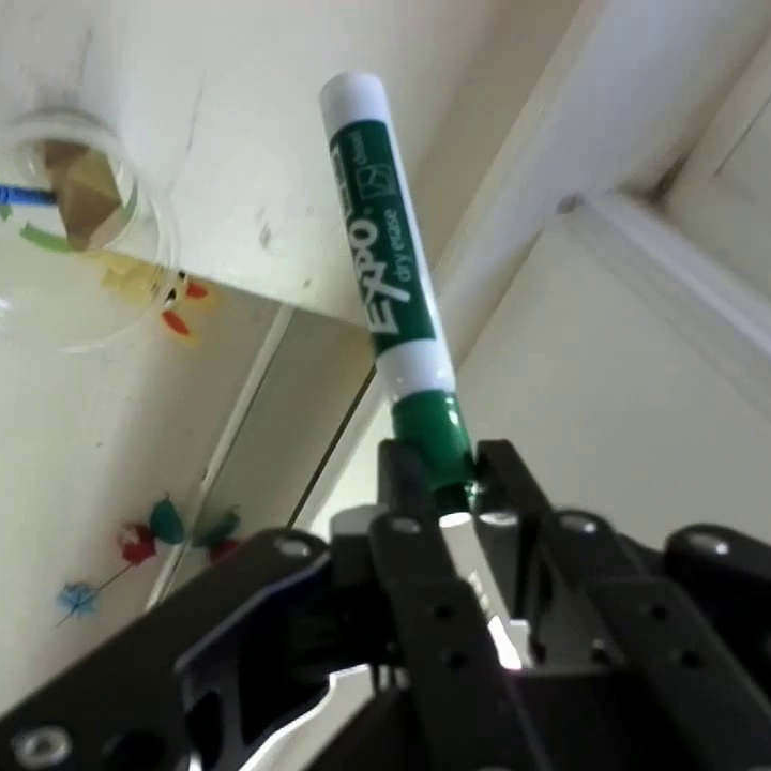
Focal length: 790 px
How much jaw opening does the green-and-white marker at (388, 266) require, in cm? 1.7cm
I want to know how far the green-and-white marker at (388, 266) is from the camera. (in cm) 18.9cm
